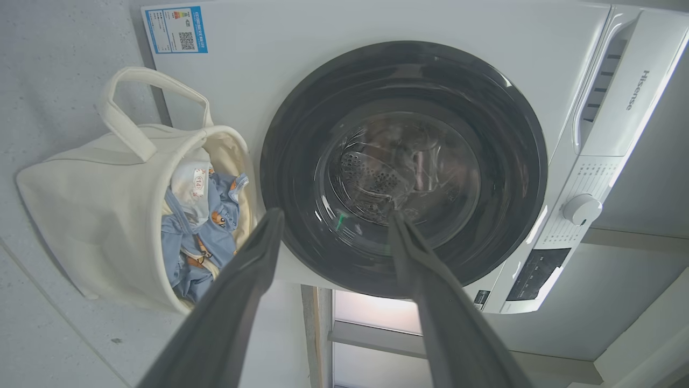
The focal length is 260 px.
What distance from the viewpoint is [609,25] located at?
0.32m

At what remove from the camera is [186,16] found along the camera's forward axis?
0.42m

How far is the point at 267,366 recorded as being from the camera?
4.166ft

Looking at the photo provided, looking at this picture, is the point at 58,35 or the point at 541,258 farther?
the point at 541,258

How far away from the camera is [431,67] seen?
1.210 feet

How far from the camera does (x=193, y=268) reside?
42.0 cm

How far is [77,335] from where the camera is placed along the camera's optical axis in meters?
0.41

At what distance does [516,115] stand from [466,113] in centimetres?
6.8

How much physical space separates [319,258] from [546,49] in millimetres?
520

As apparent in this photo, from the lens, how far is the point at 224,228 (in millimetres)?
468

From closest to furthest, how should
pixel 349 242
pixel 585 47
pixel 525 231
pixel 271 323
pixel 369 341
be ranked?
pixel 585 47, pixel 525 231, pixel 349 242, pixel 271 323, pixel 369 341

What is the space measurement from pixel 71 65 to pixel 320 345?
2010mm

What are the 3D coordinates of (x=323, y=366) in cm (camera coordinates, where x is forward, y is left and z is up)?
(200.5, 14.8, -137.0)

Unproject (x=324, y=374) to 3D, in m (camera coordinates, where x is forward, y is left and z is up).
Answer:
(2.065, 0.145, -1.482)

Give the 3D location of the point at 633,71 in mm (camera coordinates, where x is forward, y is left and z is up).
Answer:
(349, -413, 164)

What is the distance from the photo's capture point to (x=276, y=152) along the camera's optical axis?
1.529 ft

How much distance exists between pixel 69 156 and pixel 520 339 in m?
2.47

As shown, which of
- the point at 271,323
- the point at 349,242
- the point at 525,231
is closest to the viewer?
the point at 525,231

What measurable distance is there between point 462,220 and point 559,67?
0.29 metres

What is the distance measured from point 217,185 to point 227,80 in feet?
0.61

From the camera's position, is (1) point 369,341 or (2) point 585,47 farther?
(1) point 369,341

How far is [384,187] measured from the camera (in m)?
0.54

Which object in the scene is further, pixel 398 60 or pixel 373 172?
pixel 373 172
